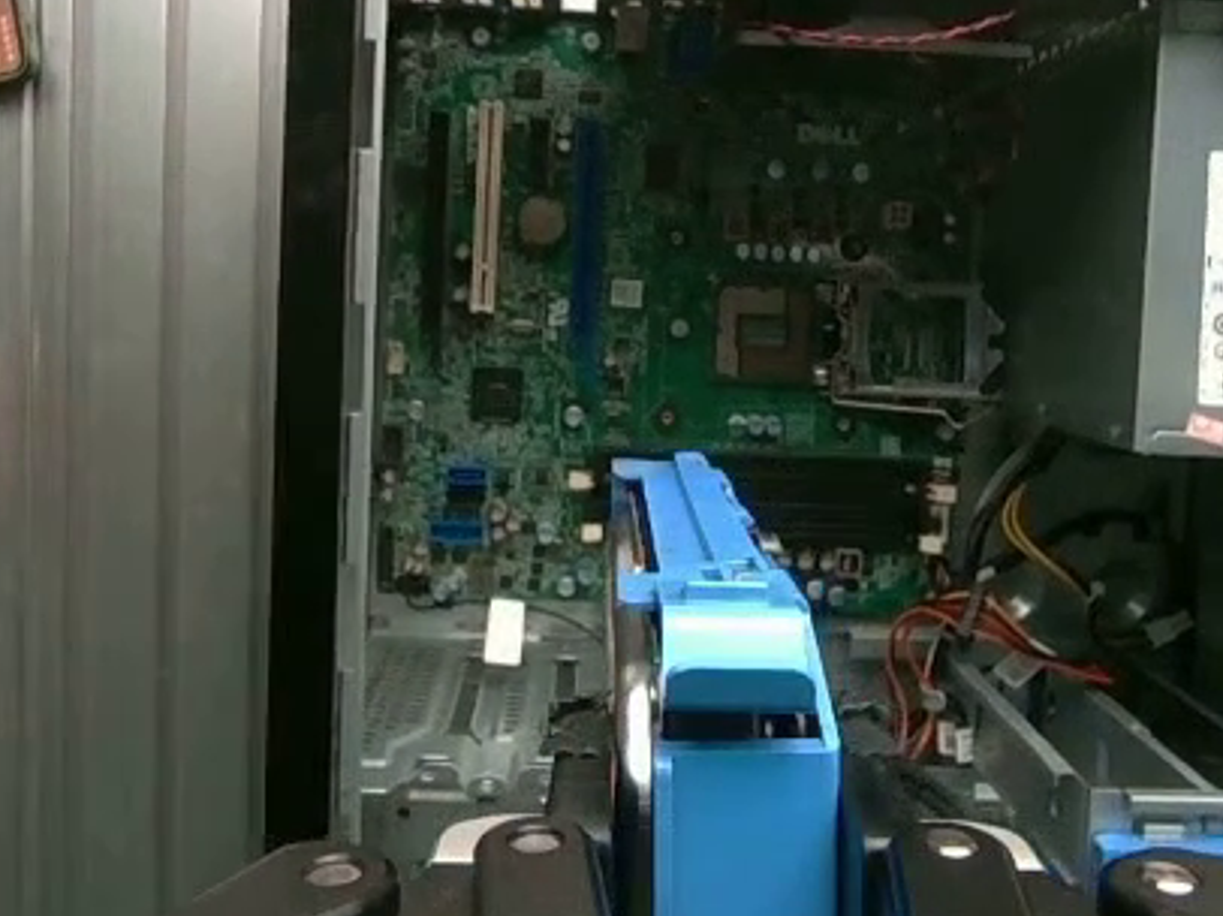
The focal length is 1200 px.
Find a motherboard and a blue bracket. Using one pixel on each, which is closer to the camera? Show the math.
Motherboard: pixel (670, 236), depth: about 49.6 cm
Blue bracket: pixel (751, 739), depth: about 13.8 cm
Depths: 13.8 < 49.6
Closer: blue bracket
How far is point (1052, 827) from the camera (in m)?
0.391
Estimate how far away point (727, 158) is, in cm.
49.5
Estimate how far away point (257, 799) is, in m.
0.520
